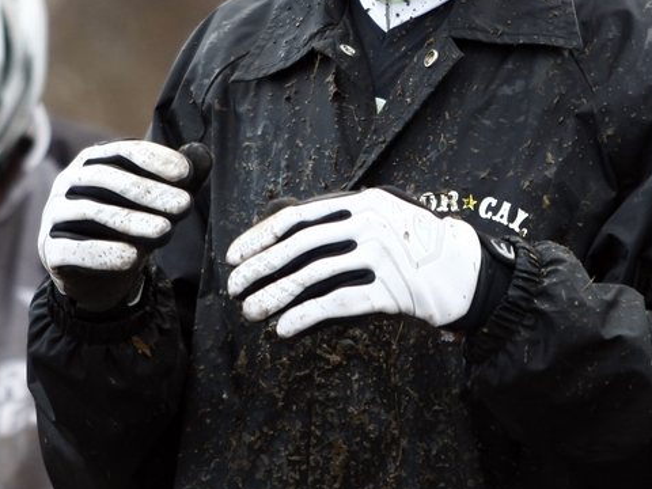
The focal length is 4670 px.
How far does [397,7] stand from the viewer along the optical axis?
756cm

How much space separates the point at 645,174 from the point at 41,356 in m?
0.98

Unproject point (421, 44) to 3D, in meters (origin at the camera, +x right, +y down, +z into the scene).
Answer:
(0.15, -0.32, 7.37)

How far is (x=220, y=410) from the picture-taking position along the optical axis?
7.25m

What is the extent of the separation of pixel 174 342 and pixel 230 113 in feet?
1.64

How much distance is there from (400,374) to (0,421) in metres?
3.46

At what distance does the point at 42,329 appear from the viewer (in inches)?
291

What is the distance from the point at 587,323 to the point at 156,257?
1333 mm

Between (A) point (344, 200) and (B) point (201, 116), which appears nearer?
(A) point (344, 200)

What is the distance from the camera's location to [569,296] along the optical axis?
6.55 meters

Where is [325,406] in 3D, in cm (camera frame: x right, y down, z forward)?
(0, 24, 704)

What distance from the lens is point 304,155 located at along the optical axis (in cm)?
730

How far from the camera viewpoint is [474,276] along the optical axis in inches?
254

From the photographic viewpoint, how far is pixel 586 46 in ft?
23.7

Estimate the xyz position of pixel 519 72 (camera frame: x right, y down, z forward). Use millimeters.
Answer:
(299, -265, 7193)

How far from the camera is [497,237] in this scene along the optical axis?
6650mm

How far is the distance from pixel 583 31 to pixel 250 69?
0.62m

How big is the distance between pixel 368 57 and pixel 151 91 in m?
22.7

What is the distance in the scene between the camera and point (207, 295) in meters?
7.41
